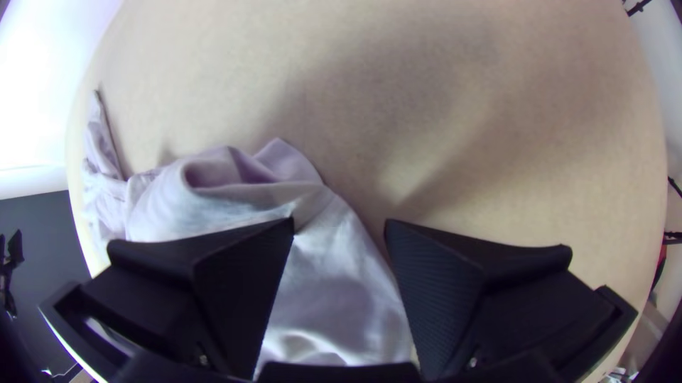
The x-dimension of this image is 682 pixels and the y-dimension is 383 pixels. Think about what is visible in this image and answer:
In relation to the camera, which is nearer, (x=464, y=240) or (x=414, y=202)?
(x=464, y=240)

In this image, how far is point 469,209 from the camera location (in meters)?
0.106

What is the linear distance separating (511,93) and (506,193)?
0.049 meters

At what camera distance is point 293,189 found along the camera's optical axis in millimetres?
103

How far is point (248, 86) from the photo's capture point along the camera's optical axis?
0.449ft

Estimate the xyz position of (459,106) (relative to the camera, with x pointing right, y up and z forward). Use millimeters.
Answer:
(57, 26, 103)

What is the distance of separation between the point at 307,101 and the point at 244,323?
107 millimetres

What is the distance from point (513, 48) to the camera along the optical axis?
91 millimetres

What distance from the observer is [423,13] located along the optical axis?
103 mm

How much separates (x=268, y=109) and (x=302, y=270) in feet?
0.294

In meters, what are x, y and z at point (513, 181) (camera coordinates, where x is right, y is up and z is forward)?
(0.085, -0.010, 0.098)

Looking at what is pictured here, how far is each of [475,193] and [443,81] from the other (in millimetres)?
56

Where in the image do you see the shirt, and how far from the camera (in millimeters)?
(333, 284), 110 millimeters

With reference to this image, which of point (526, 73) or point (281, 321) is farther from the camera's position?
point (281, 321)

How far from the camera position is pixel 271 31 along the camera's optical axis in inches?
5.10

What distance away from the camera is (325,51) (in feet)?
0.396

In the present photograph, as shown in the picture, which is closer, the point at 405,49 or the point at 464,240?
the point at 464,240

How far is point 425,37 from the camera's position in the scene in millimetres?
105
